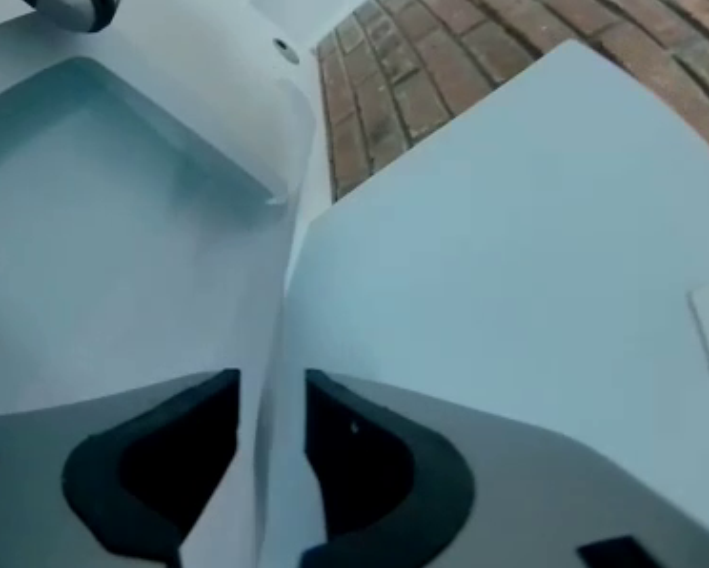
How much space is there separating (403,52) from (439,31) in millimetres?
63

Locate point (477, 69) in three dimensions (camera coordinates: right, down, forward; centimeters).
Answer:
(16.2, -24.2, 29.1)

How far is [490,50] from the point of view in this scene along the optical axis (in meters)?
0.28

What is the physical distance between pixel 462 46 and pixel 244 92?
0.964 ft

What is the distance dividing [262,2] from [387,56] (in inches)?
14.66

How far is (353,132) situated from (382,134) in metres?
0.06

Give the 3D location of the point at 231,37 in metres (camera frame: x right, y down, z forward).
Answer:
(-0.162, -0.370, 0.307)

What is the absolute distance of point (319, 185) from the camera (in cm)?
37.9

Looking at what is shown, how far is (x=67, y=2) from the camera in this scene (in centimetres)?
4.8

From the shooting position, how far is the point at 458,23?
315 millimetres

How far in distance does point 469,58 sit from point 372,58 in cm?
19.0

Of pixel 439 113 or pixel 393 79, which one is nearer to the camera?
pixel 439 113

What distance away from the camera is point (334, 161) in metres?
0.41

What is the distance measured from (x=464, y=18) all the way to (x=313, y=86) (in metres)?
0.28

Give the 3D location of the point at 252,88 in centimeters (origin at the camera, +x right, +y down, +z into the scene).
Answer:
(-12.3, -26.0, 31.1)

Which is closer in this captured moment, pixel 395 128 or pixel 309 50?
pixel 395 128

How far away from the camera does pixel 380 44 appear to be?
0.41 metres

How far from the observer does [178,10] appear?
0.23 m

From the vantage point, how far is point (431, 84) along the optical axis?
0.33m

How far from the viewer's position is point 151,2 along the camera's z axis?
196 millimetres
